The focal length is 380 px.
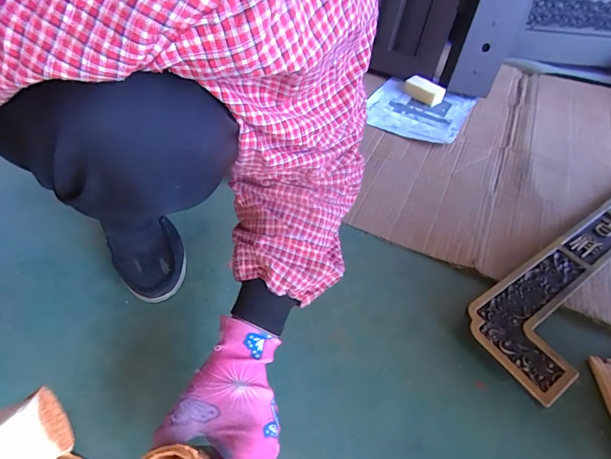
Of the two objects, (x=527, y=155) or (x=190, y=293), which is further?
(x=527, y=155)

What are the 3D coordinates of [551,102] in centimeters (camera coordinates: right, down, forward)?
(53.8, -27.7, 83.9)

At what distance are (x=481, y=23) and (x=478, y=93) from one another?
5.32 inches

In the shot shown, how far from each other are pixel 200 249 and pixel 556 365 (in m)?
0.47

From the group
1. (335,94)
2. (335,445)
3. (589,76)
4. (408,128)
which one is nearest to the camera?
(335,94)

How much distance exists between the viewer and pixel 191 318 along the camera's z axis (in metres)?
0.48

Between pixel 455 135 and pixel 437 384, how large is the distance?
1.645 ft

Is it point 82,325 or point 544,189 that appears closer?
point 82,325

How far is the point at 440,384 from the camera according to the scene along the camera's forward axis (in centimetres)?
45.5

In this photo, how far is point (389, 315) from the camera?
1.689 feet

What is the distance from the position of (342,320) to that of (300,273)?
0.664 feet

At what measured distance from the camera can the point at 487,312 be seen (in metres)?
0.48

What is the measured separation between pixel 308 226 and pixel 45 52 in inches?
8.74

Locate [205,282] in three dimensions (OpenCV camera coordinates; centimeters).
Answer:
(-13.5, 7.1, 51.8)

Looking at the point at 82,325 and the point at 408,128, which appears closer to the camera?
the point at 82,325

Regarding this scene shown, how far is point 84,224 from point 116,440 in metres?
0.31

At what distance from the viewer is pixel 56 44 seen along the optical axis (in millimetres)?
178

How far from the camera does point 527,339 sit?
0.46m

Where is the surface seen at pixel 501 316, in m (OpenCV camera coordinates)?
(0.243, 0.108, 0.477)

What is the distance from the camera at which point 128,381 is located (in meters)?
0.43

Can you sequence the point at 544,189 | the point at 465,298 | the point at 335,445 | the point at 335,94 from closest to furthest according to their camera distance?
the point at 335,94
the point at 335,445
the point at 465,298
the point at 544,189

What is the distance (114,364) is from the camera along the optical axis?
433mm

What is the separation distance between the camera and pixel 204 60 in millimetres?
188
